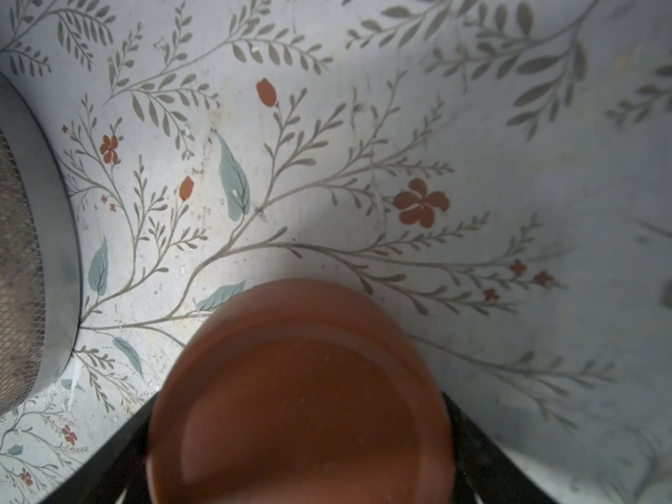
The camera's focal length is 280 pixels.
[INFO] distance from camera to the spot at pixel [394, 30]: 8.5 cm
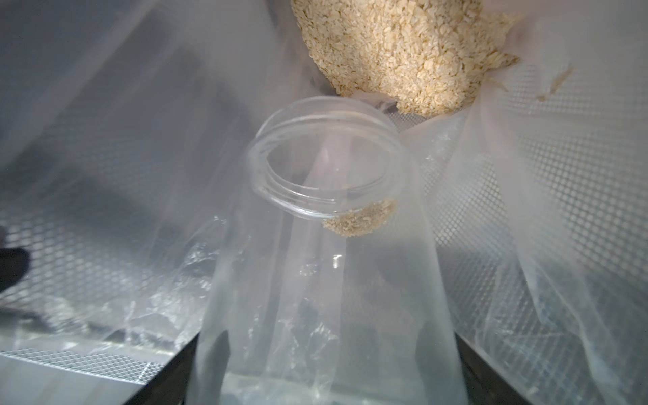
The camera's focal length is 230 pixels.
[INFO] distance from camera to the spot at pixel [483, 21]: 15.3 cm
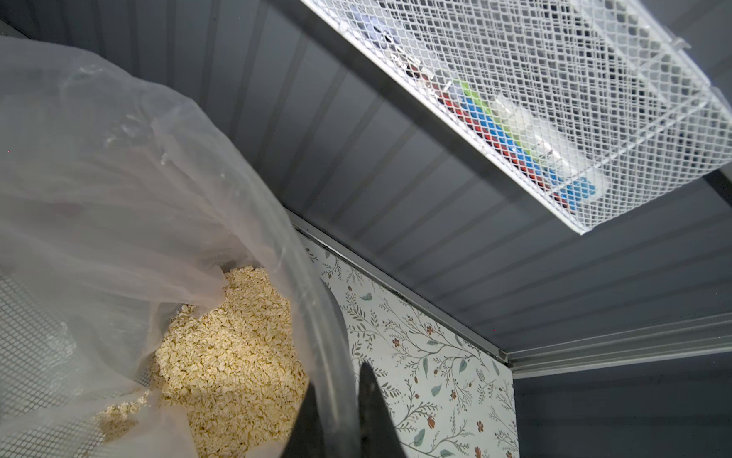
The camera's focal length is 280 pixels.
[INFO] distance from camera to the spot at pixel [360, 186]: 44.5 cm
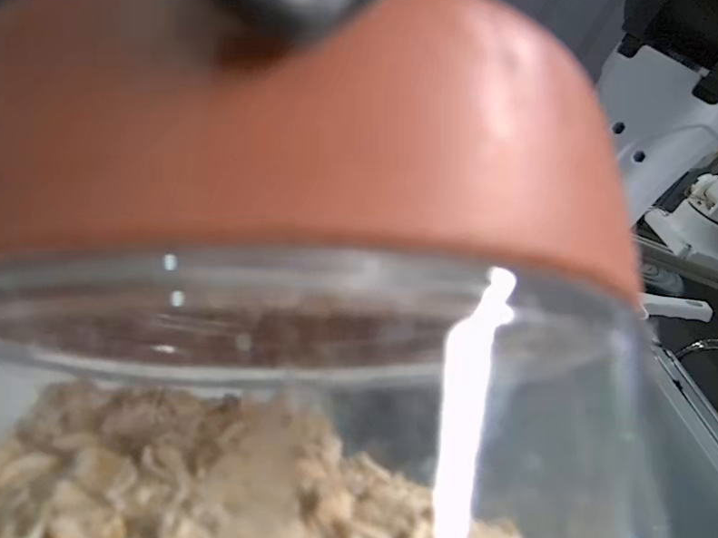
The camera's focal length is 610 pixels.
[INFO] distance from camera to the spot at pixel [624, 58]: 36.3 cm
